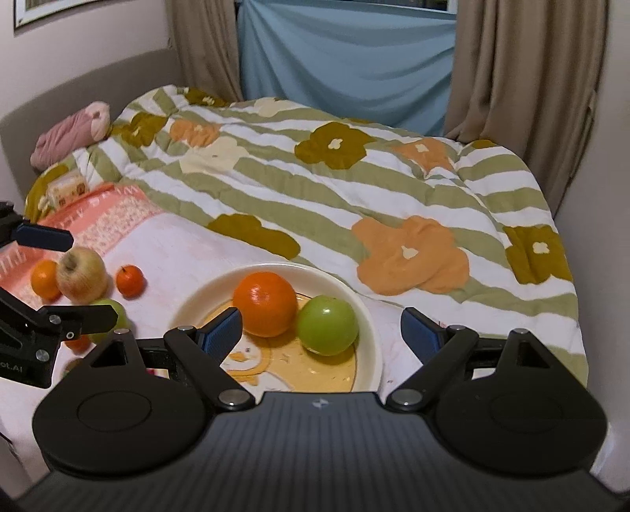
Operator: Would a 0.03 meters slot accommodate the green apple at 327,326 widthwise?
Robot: No
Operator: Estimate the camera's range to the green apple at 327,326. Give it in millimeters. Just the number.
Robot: 238
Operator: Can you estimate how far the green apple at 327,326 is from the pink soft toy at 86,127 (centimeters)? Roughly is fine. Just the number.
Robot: 121
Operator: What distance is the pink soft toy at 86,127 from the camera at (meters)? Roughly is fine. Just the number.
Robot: 0.82
